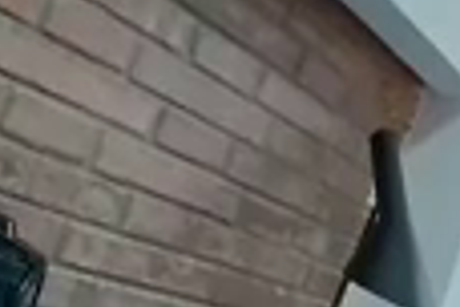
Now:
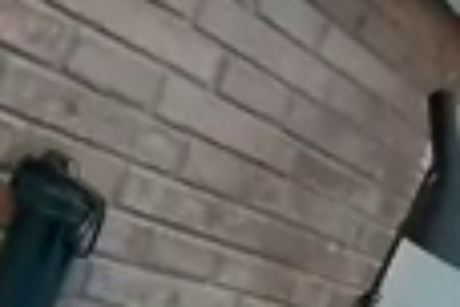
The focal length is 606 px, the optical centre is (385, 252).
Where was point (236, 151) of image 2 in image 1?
[178, 201]
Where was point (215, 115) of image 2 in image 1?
[155, 166]
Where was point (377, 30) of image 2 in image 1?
[315, 73]
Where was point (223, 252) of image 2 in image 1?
[171, 302]
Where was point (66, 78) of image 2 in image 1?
[2, 137]
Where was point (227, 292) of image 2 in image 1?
out of view
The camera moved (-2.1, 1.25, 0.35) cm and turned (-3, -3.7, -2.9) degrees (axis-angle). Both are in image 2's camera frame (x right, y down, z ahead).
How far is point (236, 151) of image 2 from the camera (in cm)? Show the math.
In image 1: (178, 201)
Lens distortion: too large to triangulate
Estimated depth ≈ 77.9 cm
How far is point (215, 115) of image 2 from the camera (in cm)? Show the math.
In image 1: (155, 166)
Lens distortion: too large to triangulate
Estimated depth ≈ 74.1 cm
